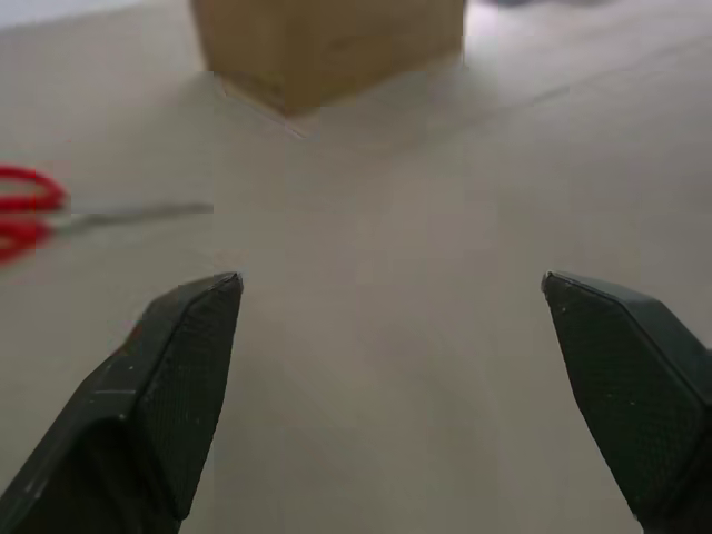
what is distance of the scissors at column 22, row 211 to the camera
25.4 cm.
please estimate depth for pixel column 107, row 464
5.5 cm.
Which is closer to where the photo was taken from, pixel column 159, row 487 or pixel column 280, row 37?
Pixel column 159, row 487.
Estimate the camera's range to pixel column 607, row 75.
40.5 cm.
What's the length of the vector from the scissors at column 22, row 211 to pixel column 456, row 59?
39.0 cm.
